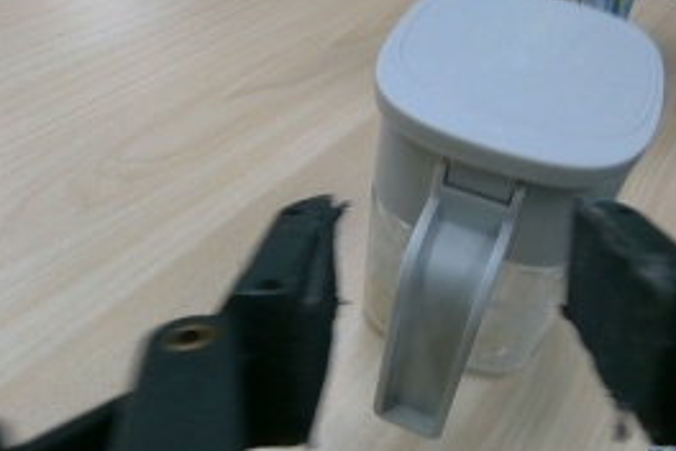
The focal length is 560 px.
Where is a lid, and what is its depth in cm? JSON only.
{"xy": [521, 75], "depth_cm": 14.9}
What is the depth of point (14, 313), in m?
0.207
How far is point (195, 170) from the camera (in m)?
0.272
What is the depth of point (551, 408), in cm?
20.5
